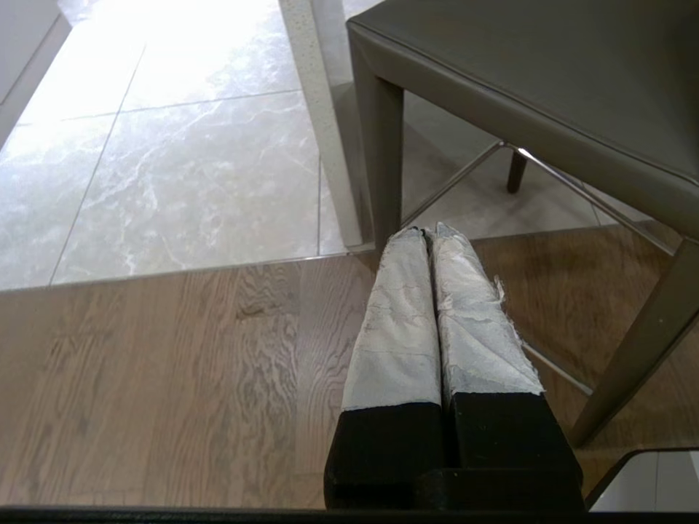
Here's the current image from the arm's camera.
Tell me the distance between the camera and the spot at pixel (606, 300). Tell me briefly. Around 0.858 m.
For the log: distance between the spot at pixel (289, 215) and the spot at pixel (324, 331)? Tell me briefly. Roughly 0.313 m.
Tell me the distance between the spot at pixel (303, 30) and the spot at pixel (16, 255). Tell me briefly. Roughly 0.926 m.
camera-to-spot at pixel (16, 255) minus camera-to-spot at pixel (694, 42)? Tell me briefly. 0.768 m behind.
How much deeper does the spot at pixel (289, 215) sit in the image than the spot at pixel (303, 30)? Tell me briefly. by 0.466 m
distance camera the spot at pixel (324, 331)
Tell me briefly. Its depth is about 0.912 m.
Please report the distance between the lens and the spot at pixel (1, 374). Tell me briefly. Depth: 0.970 m.
